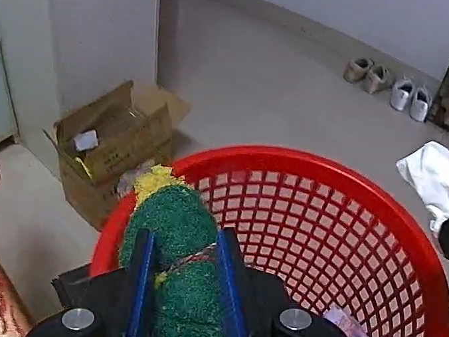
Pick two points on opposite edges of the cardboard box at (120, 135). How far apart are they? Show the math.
Real size ~ 37.0 cm
Endpoints: (63, 189), (169, 91)
Size in pixels = sqrt((169 - 63)**2 + (189 - 91)**2) = 144 px
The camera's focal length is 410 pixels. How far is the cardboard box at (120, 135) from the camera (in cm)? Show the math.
Distance = focal length * real size / size in pixels = 410 * 37.0 / 144 = 105.3 cm
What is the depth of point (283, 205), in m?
0.30
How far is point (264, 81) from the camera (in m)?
1.58
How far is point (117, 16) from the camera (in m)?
0.91
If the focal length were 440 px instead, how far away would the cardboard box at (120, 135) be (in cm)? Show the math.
Distance = focal length * real size / size in pixels = 440 * 37.0 / 144 = 113.1 cm
